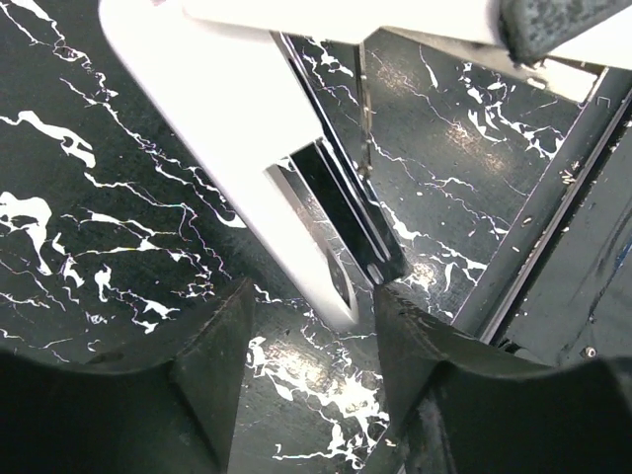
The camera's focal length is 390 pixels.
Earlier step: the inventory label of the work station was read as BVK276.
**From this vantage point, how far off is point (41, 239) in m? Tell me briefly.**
Looks like 0.241 m.

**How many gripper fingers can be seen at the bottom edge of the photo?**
Two

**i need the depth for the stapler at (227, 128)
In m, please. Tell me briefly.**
Depth: 0.084 m.

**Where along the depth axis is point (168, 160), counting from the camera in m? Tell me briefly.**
About 0.257 m from the camera.

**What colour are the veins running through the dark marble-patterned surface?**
White

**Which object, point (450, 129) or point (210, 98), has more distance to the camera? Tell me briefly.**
Point (450, 129).

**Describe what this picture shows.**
A close-up view from above a gripper shows an opened, pale stapler-like object with a dark inner piece, lying over a marble-patterned surface.

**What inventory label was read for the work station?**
BVK276

